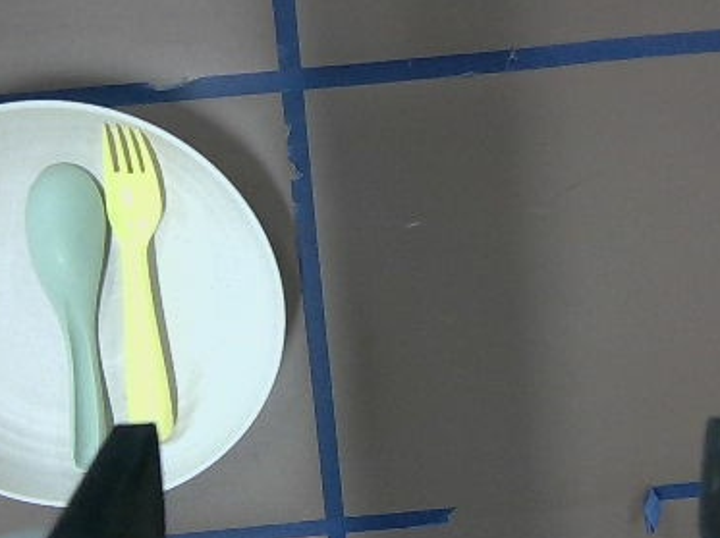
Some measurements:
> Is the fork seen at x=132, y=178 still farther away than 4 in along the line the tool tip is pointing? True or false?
true
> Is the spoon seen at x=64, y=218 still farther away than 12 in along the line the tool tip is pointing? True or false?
false
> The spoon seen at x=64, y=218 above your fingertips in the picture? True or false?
True.
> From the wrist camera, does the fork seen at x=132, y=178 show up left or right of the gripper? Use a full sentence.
For alignment with the fork seen at x=132, y=178, the direction of travel is left.
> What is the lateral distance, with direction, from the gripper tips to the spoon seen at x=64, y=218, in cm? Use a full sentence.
The horizontal offset in the image from the tool tip to the spoon seen at x=64, y=218 is 15.3 cm left.
